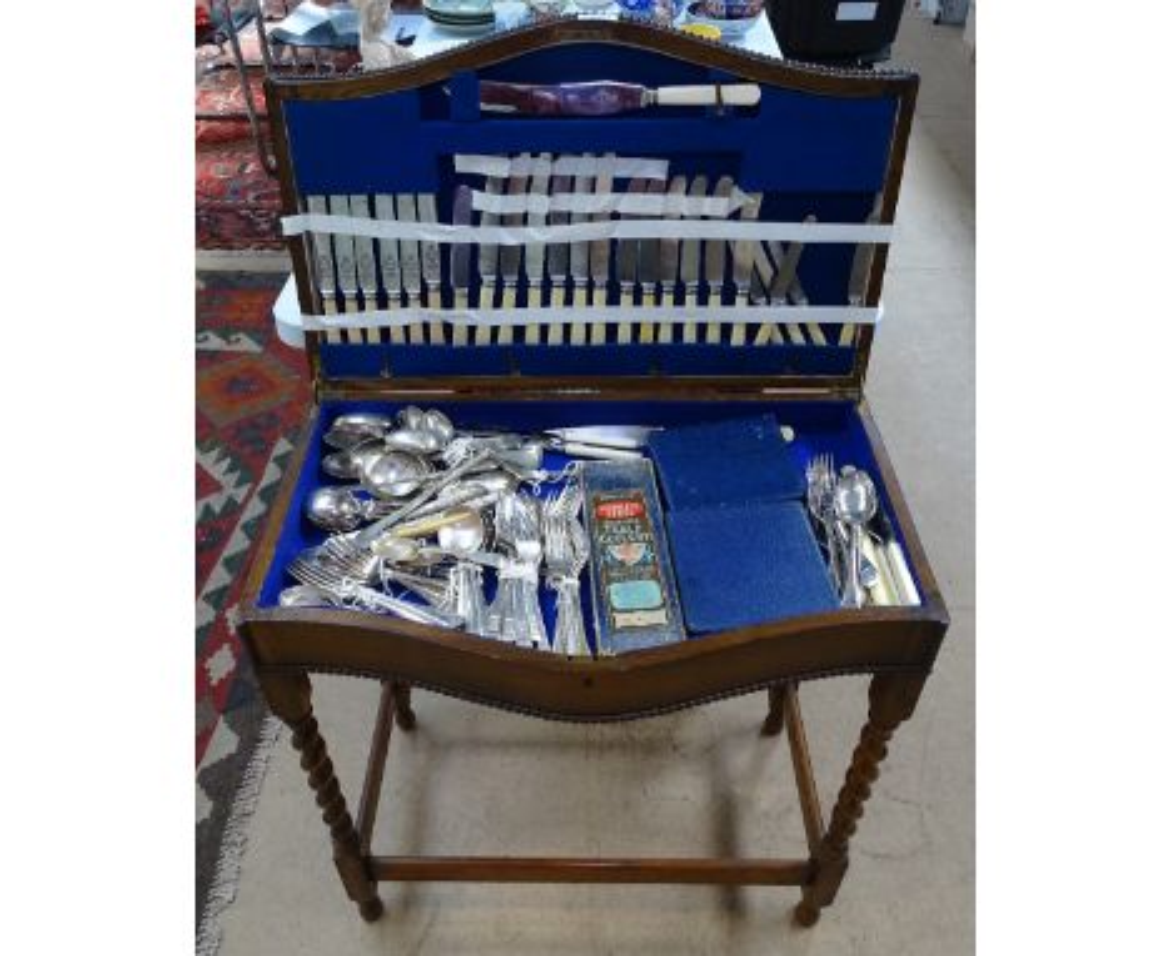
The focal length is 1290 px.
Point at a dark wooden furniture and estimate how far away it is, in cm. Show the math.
Pixel: (601, 676)
Endpoints: (594, 879), (601, 23)
Size in the image = sqrt((601 - 594)^2 + (879 - 23)^2) = 856 px
True size: about 90.4 cm
Depth = focal length * true size / size in the image = 1290 * 90.4 / 856 = 136.2 cm
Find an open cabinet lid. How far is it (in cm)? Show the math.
Pixel: (621, 211)
Endpoints: (286, 216), (892, 211)
Size in the image = sqrt((892 - 286)^2 + (216 - 211)^2) = 606 px
True size: about 72.1 cm
Depth = focal length * true size / size in the image = 1290 * 72.1 / 606 = 153.5 cm
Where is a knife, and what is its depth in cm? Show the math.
Pixel: (606, 96)
Endpoints: (481, 98), (759, 93)
Size in the image = sqrt((759 - 481)^2 + (98 - 93)^2) = 278 px
True size: about 31.9 cm
Depth = focal length * true size / size in the image = 1290 * 31.9 / 278 = 148.0 cm
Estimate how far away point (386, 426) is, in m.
1.651
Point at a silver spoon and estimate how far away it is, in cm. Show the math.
Pixel: (854, 521)
Endpoints: (854, 606), (856, 471)
Size in the image = sqrt((856 - 854)^2 + (606 - 471)^2) = 135 px
True size: about 16.3 cm
Depth = focal length * true size / size in the image = 1290 * 16.3 / 135 = 155.8 cm
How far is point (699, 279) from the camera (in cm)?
161.7
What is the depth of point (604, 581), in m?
1.501
